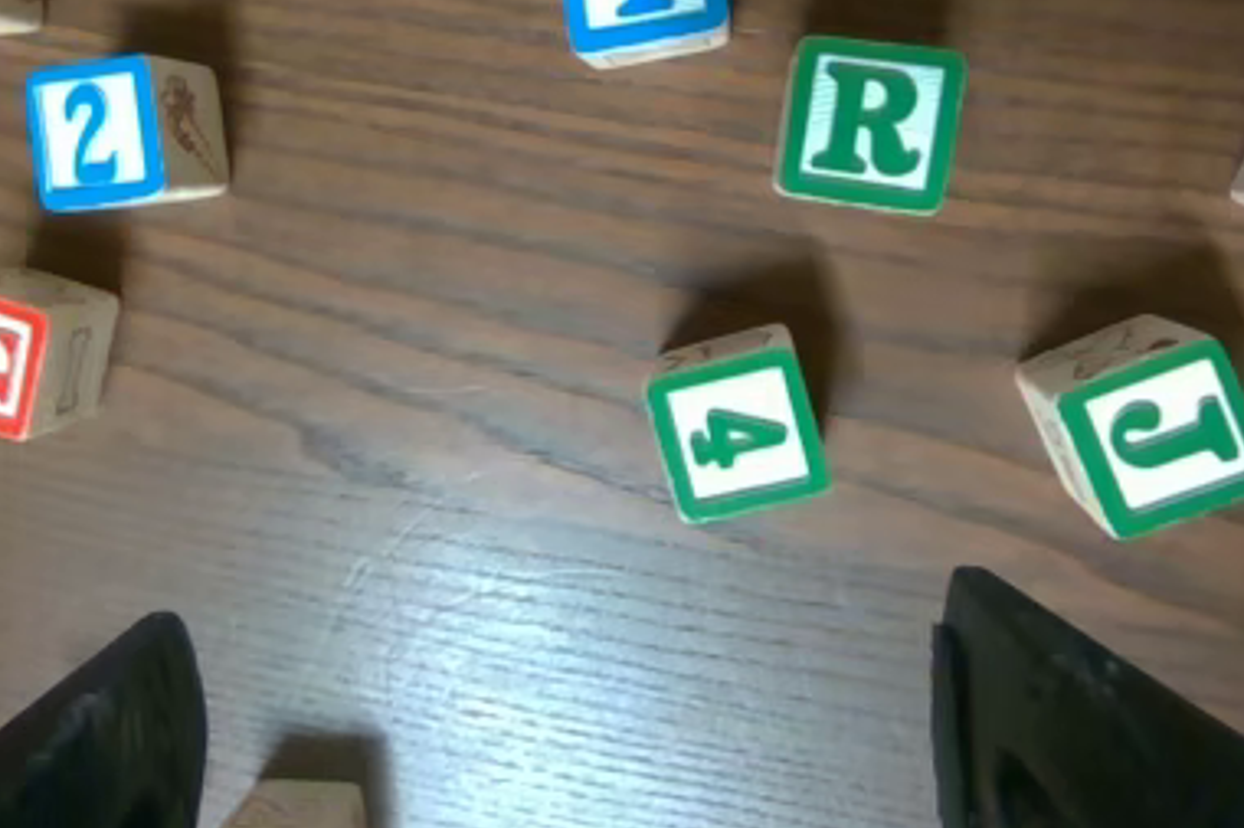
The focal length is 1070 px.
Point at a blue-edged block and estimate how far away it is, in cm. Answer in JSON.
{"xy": [126, 116], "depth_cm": 22.2}
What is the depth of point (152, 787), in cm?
8.3
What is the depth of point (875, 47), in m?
0.193
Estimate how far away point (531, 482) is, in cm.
24.6
